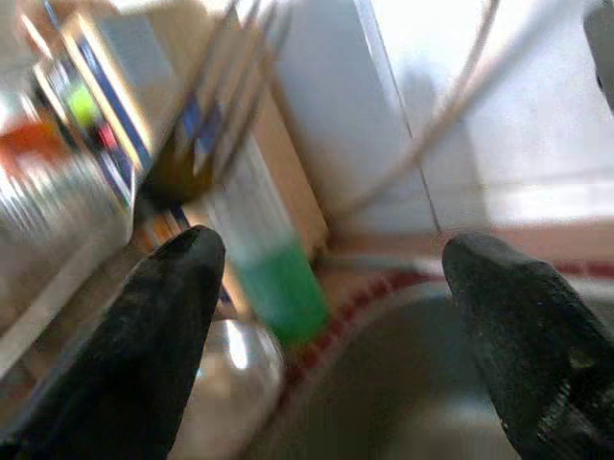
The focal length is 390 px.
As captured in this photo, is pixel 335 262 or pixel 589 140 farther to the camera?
pixel 335 262

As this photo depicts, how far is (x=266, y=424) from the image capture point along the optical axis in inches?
10.48

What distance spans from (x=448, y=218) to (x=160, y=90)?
29.3cm

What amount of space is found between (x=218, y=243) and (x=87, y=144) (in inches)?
13.78

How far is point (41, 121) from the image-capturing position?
13.76 inches

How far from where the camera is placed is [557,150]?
311 millimetres

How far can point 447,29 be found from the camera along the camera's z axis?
0.315 m

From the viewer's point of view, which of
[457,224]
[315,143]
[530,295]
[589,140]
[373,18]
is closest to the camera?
[530,295]

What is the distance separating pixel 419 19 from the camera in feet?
1.068

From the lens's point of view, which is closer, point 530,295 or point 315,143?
point 530,295

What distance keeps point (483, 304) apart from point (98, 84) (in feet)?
1.104

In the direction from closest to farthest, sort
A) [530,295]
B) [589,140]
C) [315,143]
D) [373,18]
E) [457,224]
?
[530,295], [589,140], [373,18], [457,224], [315,143]

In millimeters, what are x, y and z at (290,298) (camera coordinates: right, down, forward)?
(-14, 60, 315)

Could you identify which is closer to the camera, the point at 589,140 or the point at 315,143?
the point at 589,140

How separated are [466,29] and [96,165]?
354mm

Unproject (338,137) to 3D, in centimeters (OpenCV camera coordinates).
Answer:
(3.5, -9.7, 43.0)

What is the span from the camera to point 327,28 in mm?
379

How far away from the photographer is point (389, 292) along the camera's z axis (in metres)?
0.351

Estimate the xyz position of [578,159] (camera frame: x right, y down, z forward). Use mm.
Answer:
(215, -52, 305)

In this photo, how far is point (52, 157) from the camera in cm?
35.1

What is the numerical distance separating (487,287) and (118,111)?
1.045ft

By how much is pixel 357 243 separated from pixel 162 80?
264 millimetres

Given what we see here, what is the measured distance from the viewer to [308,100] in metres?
0.430
